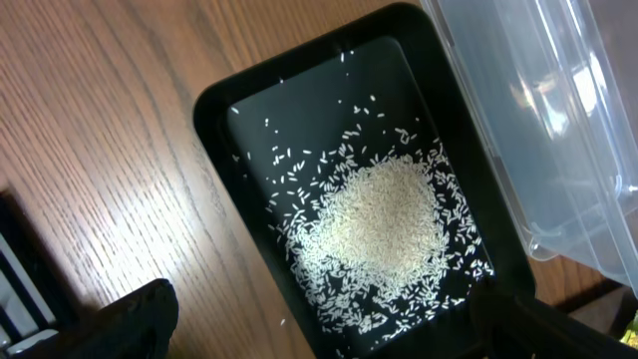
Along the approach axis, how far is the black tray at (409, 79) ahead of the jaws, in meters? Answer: 0.210 m.
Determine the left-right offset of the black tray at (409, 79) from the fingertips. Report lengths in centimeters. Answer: 7.4 cm to the right.
